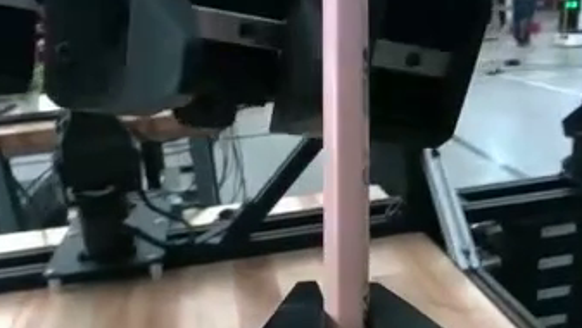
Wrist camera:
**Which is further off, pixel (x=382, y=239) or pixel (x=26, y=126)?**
Pixel (x=26, y=126)

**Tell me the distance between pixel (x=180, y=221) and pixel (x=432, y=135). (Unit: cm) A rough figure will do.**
~51 cm

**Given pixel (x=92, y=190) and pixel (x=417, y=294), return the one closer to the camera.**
Pixel (x=417, y=294)

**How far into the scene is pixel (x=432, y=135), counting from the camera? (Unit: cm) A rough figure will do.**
~18 cm

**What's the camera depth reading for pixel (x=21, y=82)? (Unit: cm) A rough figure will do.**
~18 cm

